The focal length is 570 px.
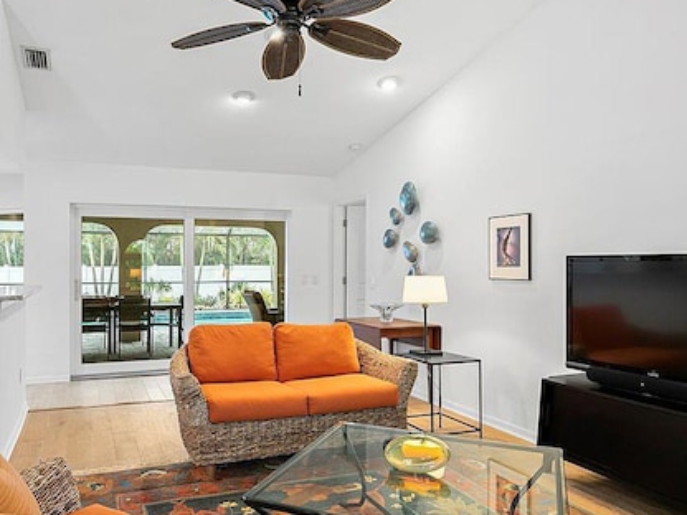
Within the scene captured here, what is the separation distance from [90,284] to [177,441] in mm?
3052

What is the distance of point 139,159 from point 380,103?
2.75 m

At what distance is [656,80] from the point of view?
3.56m

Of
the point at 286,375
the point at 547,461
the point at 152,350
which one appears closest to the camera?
the point at 547,461

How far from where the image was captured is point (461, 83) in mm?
5079

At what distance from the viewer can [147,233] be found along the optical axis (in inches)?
260

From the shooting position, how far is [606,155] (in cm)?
382

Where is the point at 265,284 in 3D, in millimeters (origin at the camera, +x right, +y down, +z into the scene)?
(-1019, 354, 7270)

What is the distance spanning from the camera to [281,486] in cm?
220

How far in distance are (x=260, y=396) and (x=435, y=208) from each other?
2660 millimetres

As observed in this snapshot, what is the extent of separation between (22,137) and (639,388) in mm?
4963

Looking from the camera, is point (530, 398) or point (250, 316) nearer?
point (530, 398)

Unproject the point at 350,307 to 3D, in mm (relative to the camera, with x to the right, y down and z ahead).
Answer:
(78, 652, 7373)

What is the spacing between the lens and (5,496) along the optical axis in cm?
127

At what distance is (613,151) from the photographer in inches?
149

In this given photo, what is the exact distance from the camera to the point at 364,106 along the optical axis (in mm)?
5569

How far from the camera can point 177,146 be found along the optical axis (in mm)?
6040

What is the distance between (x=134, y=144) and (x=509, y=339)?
4.13 meters

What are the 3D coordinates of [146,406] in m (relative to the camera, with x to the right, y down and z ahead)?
(-1.82, 1.38, 5.04)

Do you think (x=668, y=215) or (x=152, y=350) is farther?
(x=152, y=350)

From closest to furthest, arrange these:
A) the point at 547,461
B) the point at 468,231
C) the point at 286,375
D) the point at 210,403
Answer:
the point at 547,461, the point at 210,403, the point at 286,375, the point at 468,231

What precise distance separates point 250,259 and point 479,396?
142 inches

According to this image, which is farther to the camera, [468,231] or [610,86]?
[468,231]
